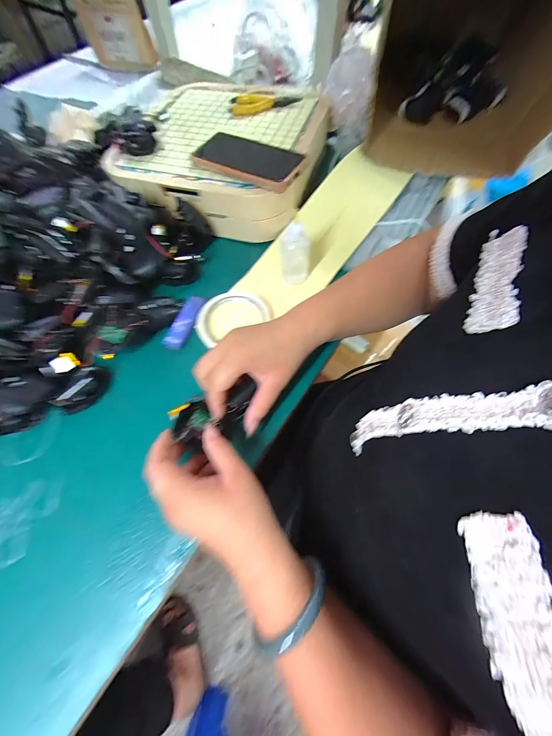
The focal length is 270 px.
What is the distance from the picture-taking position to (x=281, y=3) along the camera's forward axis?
0.54m

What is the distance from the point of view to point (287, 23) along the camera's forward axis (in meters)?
0.56

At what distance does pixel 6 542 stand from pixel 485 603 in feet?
1.31

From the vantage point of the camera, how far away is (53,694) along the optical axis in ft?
0.73

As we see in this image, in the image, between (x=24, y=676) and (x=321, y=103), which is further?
(x=321, y=103)

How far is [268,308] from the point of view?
376mm

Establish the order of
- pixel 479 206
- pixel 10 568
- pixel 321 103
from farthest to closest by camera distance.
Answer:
pixel 479 206 → pixel 321 103 → pixel 10 568

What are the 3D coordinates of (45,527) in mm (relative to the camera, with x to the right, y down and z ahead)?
(-237, 164, 274)

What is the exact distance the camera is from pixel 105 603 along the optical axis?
0.25m

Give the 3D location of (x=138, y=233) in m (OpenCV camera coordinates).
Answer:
(-0.180, -0.177, 0.352)

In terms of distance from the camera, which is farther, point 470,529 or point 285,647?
point 285,647

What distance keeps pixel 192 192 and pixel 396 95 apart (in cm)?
55.8

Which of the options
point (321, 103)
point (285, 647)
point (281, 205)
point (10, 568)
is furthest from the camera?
point (321, 103)

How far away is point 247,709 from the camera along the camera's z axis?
0.74 m

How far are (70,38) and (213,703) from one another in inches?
102.57

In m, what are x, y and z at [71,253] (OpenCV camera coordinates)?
(-0.259, -0.145, 0.339)

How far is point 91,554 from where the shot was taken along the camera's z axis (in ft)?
0.87

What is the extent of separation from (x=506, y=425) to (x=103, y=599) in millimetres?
357

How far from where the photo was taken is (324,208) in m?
0.42

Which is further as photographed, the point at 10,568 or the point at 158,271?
the point at 158,271

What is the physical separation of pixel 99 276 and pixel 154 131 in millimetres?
274

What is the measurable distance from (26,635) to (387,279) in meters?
0.50

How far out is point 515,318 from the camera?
0.16 metres
